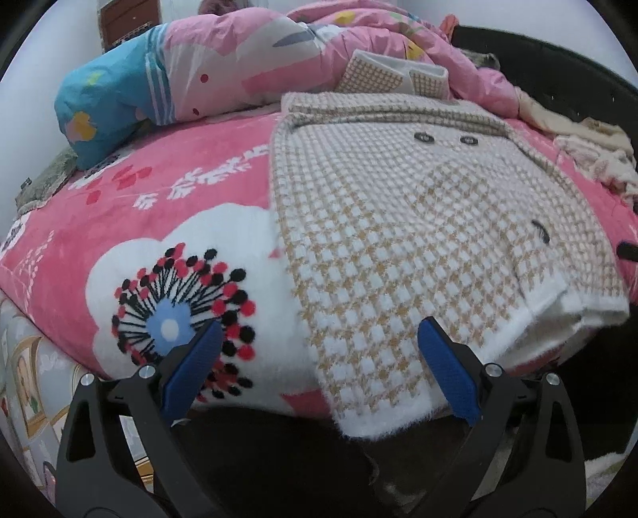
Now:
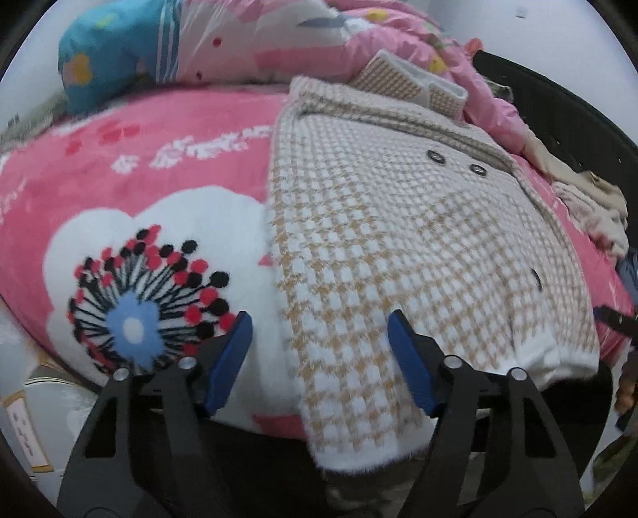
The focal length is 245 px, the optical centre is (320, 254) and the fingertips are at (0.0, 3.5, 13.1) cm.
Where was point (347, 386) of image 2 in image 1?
[355, 347]
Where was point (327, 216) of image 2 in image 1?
[323, 209]
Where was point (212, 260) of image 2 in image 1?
[230, 261]
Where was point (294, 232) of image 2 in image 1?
[296, 226]
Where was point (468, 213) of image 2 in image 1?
[456, 180]
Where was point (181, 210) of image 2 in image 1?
[200, 227]
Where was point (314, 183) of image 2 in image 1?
[309, 184]
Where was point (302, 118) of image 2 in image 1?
[294, 131]
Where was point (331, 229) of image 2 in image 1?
[328, 218]
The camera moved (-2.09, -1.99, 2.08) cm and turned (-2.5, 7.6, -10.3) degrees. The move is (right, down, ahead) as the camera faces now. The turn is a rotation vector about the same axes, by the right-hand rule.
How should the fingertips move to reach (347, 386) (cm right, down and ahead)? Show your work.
Match in image 1: (355, 347)
Lens distortion: too large to triangulate
Depth by eye ≈ 10.9 cm
Right of the camera ≈ 1.4 cm
Down from the camera ≈ 6.6 cm
From the fingertips = (right, down, depth) − fingertips = (1.4, 6.6, 10.9) − (0.0, 3.5, 13.1) = (1.4, 3.1, -2.2) cm
Between the fingers? no
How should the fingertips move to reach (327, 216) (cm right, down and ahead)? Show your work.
Match in image 1: (323, 209)
Lens distortion: small
Without the rotation = (323, 209) rotated by (2.5, -7.6, 10.3) degrees = (300, 196)
Parallax in x = 300 − 327 = -27 px
Pixels from centre = 300 − 320 = -20 px
Depth = (focal length × move right − pixels from centre × move ahead) ÷ parallax = (245 × (-2.09) − (-20) × 2.08) ÷ (-27) = (-512.05 − (-41.6)) ÷ (-27) = -470.45 ÷ (-27) = 17.4 cm
Right of the camera = (x − centre x) × depth ÷ focal length = (327 − 320) × 17.4 ÷ 245 = 0.5 cm
Down from the camera = (y − centre y) × depth ÷ focal length = (216 − 254) × 17.4 ÷ 245 = -2.7 cm
From the fingertips = (right, down, depth) − fingertips = (0.5, -2.7, 17.4) − (0.0, 3.5, 13.1) = (0.5, -6.2, 4.3) cm
Between the fingers? no
